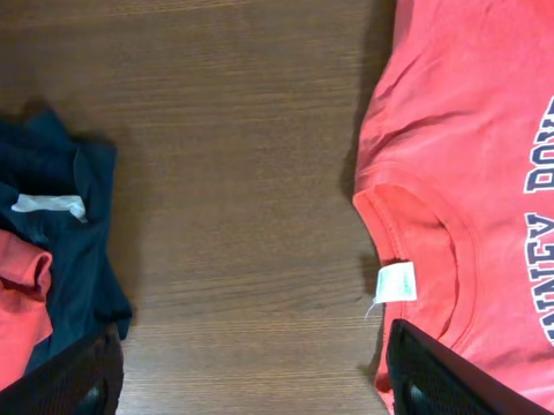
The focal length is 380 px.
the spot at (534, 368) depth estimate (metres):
0.329
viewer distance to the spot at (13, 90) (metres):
0.329
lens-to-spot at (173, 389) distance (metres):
0.334
